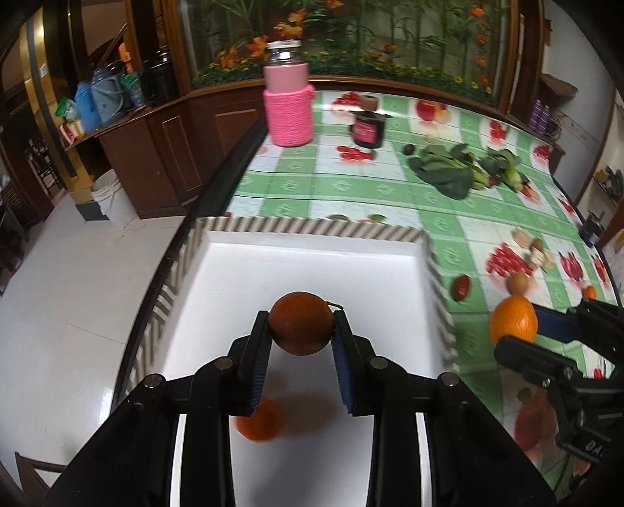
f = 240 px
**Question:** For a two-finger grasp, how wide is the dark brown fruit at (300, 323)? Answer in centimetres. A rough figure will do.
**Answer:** roughly 3 cm

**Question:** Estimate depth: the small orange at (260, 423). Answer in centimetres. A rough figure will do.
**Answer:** roughly 12 cm

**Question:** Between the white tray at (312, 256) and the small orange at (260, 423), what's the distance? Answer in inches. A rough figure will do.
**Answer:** roughly 6 in

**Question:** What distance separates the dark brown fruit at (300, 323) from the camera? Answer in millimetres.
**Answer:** roughly 100 mm

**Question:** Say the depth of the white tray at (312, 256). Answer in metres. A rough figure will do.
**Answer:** roughly 0.23 m

